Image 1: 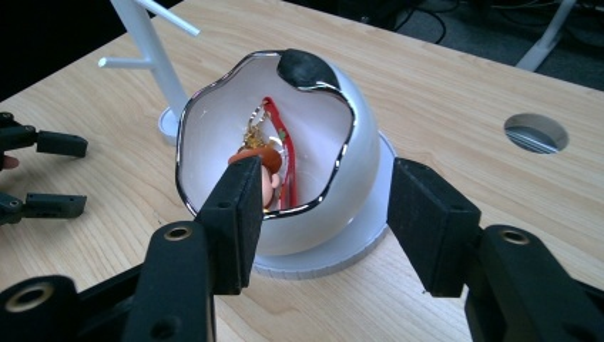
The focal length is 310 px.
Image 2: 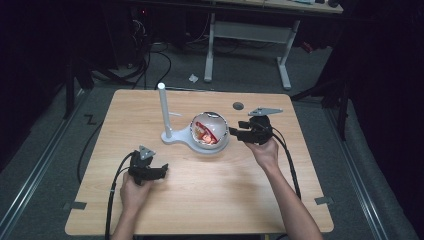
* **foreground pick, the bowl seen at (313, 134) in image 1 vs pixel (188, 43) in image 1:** The bowl seen at (313, 134) in image 1
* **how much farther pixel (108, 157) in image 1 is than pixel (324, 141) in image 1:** 89 mm
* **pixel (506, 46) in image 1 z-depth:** 1338 mm
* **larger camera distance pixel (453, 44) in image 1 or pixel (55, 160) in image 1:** Pixel (453, 44) in image 1
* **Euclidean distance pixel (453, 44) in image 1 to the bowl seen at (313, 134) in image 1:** 1438 mm
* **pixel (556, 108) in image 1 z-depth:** 289 mm
